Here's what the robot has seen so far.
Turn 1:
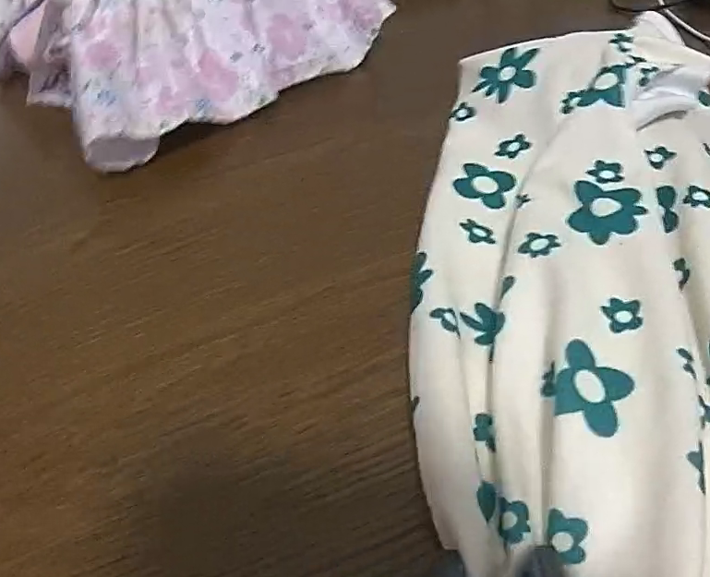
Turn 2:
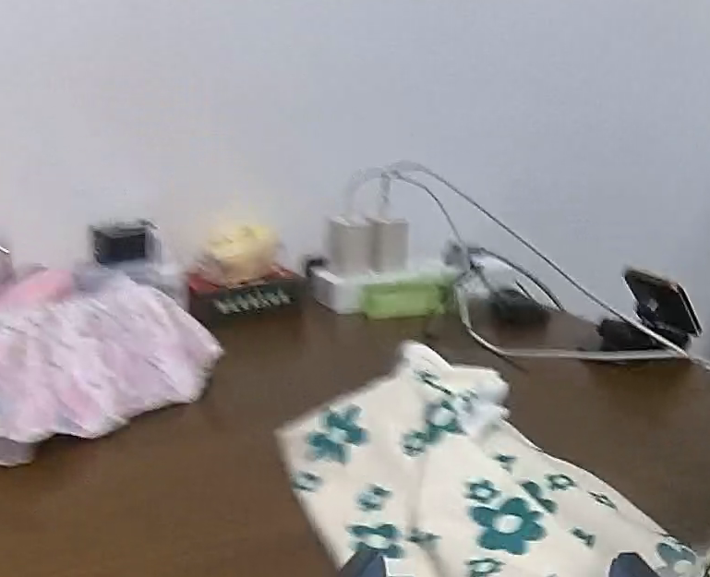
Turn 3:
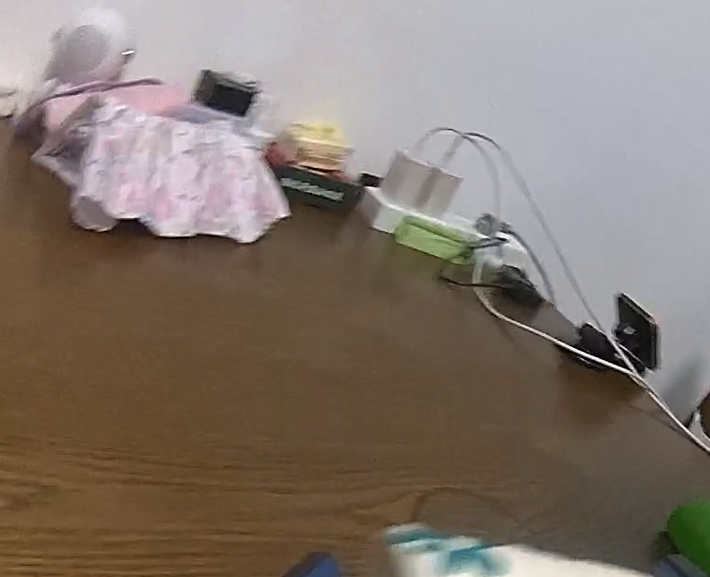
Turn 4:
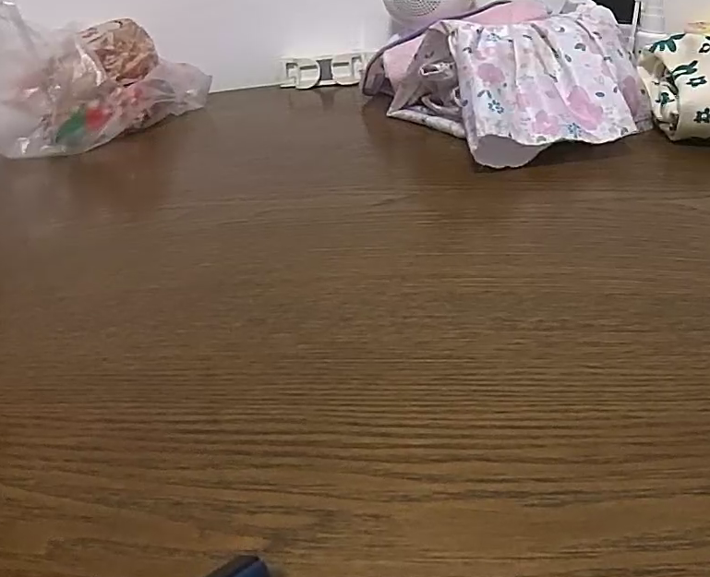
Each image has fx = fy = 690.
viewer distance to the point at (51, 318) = 29.5 cm.
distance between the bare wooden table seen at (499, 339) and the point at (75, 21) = 69.1 cm.
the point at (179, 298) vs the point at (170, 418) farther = The point at (179, 298).
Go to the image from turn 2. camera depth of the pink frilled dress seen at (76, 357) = 42.2 cm.
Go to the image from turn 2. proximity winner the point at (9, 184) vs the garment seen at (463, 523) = The garment seen at (463, 523).
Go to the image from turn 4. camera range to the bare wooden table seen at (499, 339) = 23.5 cm.
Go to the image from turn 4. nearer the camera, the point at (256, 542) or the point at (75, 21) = The point at (256, 542).
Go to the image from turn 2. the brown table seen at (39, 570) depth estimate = 27.7 cm.
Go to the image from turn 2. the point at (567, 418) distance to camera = 42.5 cm.
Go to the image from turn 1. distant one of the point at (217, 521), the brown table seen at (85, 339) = The brown table seen at (85, 339).
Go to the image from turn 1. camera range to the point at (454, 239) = 23.7 cm.
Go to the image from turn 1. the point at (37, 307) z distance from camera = 25.6 cm.
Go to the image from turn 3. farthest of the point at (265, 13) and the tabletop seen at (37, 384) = The point at (265, 13).
